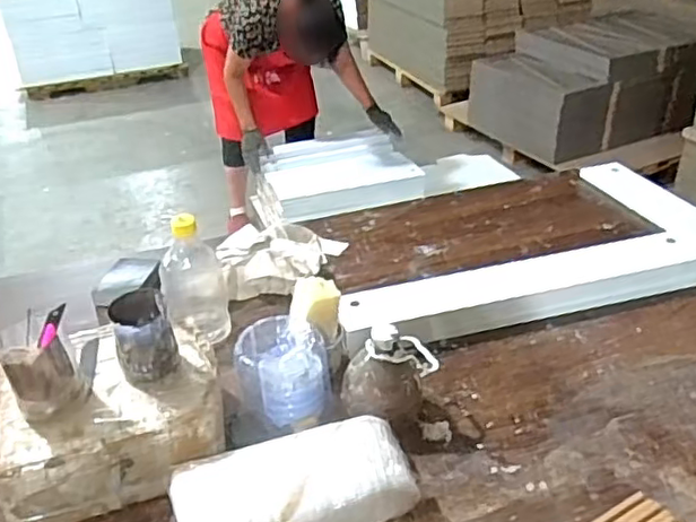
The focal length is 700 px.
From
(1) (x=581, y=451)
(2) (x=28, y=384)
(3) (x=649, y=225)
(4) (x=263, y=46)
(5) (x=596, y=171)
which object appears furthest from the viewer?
(4) (x=263, y=46)

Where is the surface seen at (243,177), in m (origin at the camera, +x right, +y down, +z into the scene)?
(-0.388, -0.308, 2.584)

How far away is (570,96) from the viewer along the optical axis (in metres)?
2.679

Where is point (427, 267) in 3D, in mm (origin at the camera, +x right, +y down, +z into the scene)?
(122, 9, 1073)

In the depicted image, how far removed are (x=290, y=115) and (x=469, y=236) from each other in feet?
5.285

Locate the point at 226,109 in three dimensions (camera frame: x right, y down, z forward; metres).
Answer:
(-0.428, -0.536, 2.455)

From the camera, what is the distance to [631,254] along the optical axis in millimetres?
997

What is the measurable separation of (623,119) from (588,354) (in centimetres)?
212.2

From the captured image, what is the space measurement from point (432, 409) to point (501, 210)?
491 millimetres

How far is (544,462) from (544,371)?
14.6 cm

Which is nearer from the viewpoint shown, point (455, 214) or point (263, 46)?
point (455, 214)

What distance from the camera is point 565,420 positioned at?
2.579 ft

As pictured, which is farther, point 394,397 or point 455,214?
point 455,214

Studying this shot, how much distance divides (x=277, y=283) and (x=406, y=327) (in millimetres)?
218

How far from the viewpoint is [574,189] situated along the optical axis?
1262 mm

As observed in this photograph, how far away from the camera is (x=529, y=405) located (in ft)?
2.651

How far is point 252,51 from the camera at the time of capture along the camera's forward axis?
225.0 centimetres

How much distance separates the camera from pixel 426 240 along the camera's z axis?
1.132 meters

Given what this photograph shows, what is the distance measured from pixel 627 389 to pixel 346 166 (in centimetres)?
165.9

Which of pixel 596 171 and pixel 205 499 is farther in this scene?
pixel 596 171

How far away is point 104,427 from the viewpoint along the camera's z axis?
671 mm

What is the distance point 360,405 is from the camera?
0.759 m

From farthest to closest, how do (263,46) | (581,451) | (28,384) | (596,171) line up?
(263,46) > (596,171) > (581,451) > (28,384)
